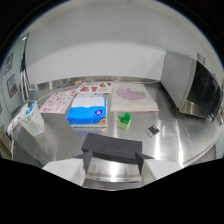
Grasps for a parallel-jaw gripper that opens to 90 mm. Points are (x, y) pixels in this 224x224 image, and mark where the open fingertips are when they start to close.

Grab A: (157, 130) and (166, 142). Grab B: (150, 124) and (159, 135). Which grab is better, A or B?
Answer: B

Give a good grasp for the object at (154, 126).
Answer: [[147, 126], [158, 136]]

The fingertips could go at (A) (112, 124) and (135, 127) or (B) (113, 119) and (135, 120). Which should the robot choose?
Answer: B

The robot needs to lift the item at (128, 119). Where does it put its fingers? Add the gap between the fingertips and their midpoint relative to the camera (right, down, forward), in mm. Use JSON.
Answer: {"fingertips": [[115, 119], [132, 121]], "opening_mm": 54, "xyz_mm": [39, 26, 278]}

